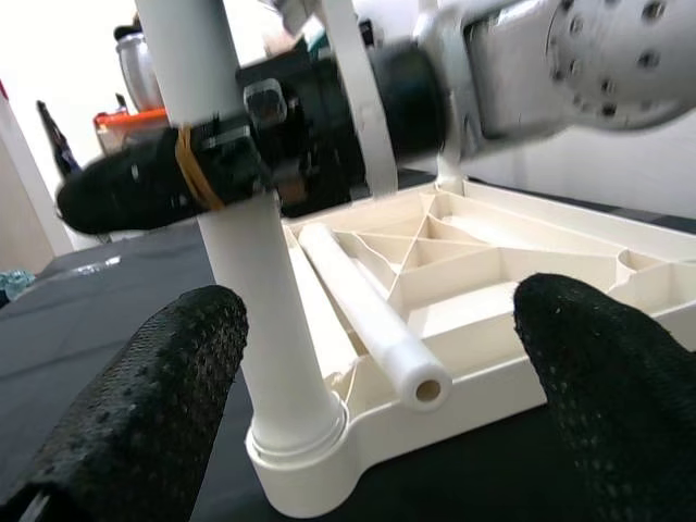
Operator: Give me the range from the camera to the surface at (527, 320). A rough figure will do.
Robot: Approximately 9 cm.
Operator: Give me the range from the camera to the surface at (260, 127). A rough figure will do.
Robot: Approximately 15 cm.
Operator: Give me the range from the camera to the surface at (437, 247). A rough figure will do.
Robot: Approximately 46 cm.
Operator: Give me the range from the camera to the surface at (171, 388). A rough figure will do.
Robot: Approximately 6 cm.
